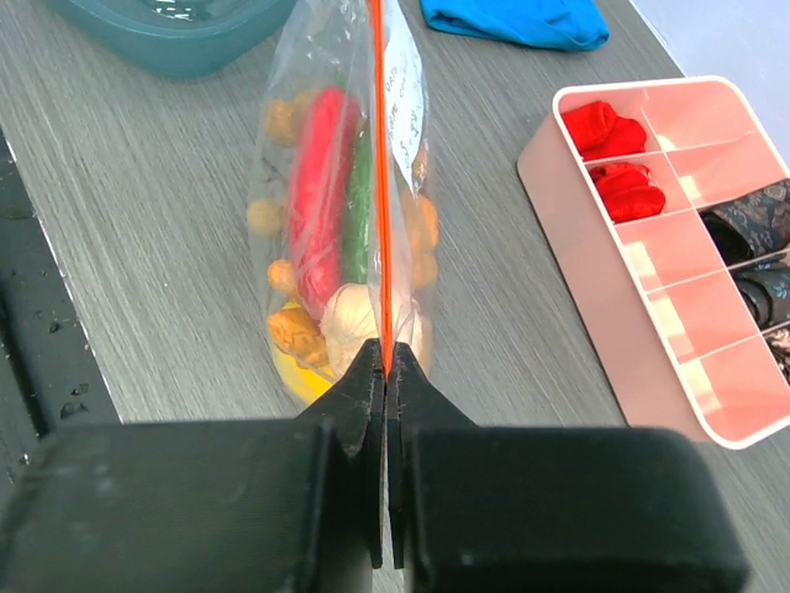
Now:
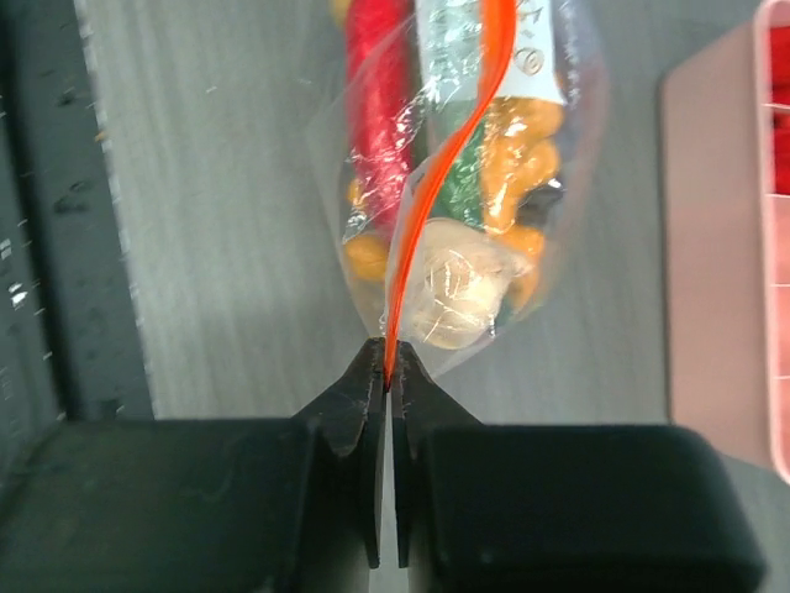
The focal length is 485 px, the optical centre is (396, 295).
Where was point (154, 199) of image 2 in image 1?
[135, 381]
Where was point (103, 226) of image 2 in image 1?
[97, 417]
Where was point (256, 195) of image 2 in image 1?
[216, 353]
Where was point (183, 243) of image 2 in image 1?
[166, 410]
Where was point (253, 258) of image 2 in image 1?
[227, 404]
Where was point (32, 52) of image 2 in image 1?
[19, 299]
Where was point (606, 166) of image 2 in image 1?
[496, 240]
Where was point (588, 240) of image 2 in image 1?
[502, 302]
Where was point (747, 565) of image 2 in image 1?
on the gripper
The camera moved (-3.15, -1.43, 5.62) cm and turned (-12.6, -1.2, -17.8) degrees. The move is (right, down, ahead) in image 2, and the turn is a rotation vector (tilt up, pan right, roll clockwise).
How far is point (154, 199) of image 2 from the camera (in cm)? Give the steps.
Same point in image 1: (135, 381)
Lens distortion: small
Corrected for the turn = (135, 381) rotated by (12.6, 1.2, 17.8) degrees = (150, 193)
Shift in y = 193 - 199 = -6 px, too small to triangulate
Depth ≈ 25.8 cm
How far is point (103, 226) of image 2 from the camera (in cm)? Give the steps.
Same point in image 1: (97, 417)
Lens distortion: small
Corrected for the turn = (97, 417) rotated by (12.6, 1.2, 17.8) degrees = (107, 216)
Shift in y = 216 - 226 = -10 px
Pixels from centre = 216 - 295 = -79 px
Depth = (focal length × move down - pixels from centre × move ahead) / shift = (485 × (-1.43) - (-79) × 5.62) / (-10) = (-693.55 - (-443.98)) / (-10) = -249.57 / (-10) = 25.0 cm
